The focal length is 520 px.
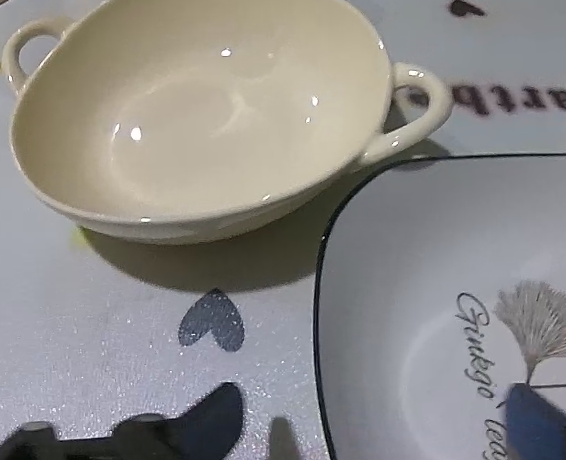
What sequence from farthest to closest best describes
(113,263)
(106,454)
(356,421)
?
(113,263) > (356,421) > (106,454)

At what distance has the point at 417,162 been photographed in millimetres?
207

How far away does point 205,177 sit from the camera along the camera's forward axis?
0.26m

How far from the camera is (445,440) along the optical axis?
179mm

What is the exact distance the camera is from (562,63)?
0.32 m

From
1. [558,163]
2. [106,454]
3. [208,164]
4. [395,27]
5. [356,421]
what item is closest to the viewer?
[106,454]

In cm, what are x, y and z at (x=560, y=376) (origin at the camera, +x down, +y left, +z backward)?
(6.2, -11.6, -18.9)

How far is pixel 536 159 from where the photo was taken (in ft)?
0.69

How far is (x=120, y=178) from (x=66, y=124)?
0.138ft

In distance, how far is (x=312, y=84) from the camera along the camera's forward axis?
0.27 meters

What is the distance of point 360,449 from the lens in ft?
0.54

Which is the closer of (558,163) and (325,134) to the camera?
(558,163)

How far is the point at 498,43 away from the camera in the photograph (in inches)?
12.83

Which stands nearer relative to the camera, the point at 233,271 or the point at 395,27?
the point at 233,271

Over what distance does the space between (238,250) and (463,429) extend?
0.13 m

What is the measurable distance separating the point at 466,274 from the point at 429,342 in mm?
37

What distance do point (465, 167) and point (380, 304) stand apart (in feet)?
0.23

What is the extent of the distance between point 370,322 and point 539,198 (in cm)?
9.9

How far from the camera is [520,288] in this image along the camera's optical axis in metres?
0.21

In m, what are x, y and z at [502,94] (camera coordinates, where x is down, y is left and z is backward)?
(-0.088, -0.134, -0.295)

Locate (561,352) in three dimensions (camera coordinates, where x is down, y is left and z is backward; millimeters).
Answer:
(52, -119, -194)

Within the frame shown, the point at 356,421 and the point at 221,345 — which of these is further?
the point at 221,345

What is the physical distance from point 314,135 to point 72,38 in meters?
0.15
